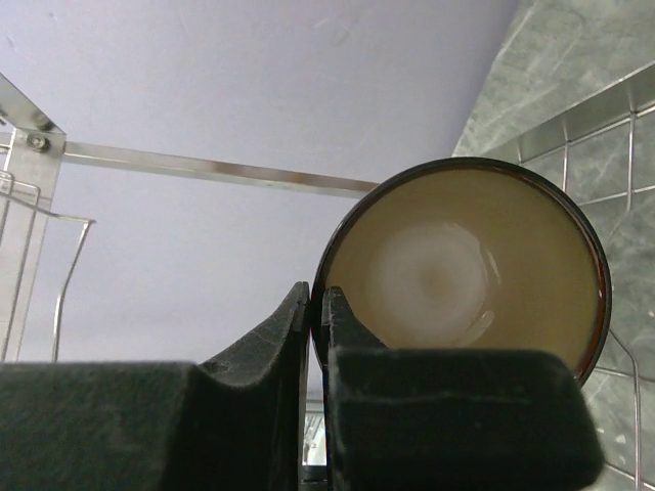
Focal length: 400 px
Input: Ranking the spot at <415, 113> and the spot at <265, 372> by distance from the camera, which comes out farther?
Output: spot at <415, 113>
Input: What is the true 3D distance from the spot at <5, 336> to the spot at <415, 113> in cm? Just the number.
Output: 40.9
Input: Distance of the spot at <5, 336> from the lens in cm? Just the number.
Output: 23.3
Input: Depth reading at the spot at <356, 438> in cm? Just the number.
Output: 2.9
